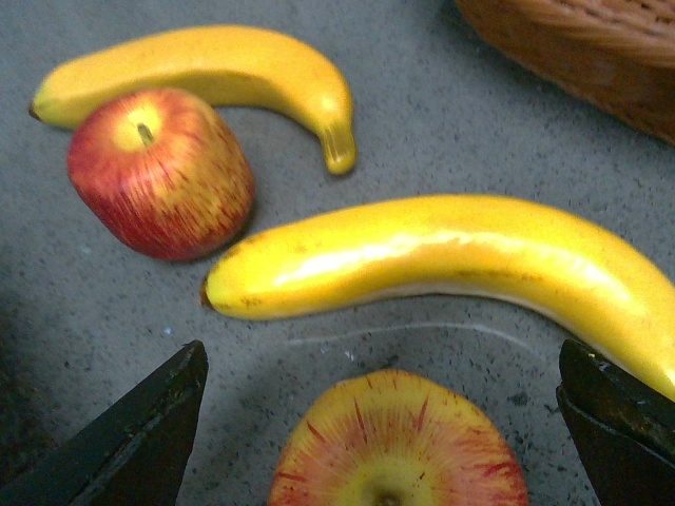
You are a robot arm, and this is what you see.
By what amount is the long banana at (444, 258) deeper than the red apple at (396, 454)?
57 mm.

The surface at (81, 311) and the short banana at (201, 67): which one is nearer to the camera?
The surface at (81, 311).

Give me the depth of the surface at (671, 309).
142 mm.

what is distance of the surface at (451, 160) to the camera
219 mm.

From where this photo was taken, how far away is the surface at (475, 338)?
173 mm.

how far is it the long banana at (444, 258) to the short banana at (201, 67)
167 mm.

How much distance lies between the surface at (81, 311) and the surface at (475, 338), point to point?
175 mm.

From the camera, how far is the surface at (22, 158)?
243 mm.

